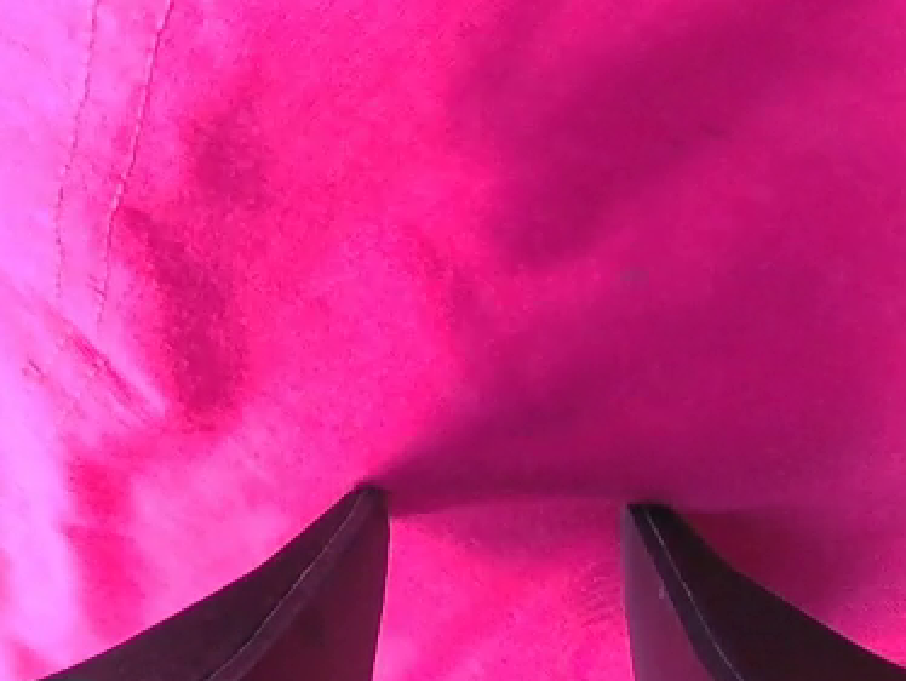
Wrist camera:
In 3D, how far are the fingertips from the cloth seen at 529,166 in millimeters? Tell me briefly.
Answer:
Roughly 54 millimetres.
